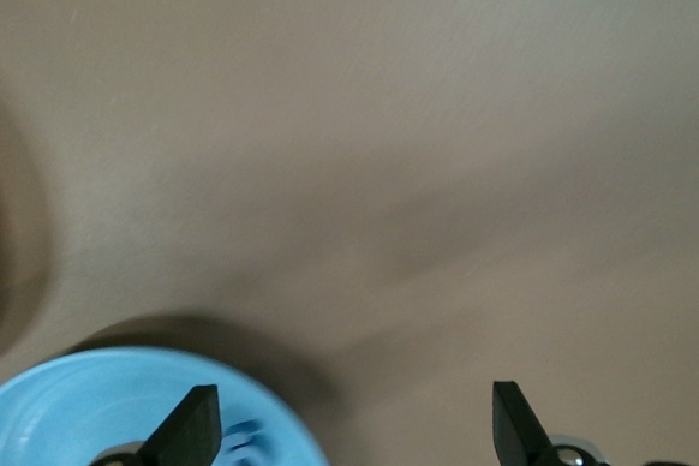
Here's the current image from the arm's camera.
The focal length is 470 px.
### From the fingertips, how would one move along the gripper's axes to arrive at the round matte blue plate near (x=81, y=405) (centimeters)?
15.0 cm to the left / 4.6 cm down / 7.6 cm forward

